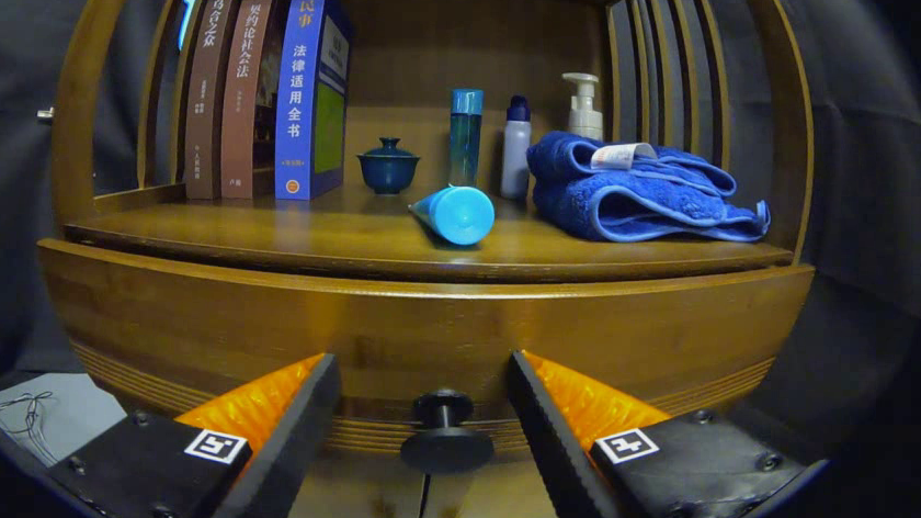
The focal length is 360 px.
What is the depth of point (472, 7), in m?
0.44
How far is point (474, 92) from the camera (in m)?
0.37
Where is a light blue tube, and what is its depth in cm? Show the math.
Location: (451, 212)
Edge pixels: (432, 229), (488, 199)
Size in the image = sqrt((488 - 432)^2 + (229 - 199)^2) = 64 px
Actual size: about 3.3 cm
Depth = focal length * actual size / size in the image = 360 * 3.3 / 64 = 18.6 cm
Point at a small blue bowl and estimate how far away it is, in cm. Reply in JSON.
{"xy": [388, 162], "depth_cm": 37.7}
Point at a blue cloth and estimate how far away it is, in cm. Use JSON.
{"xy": [651, 201], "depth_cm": 19.5}
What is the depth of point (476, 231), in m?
0.18
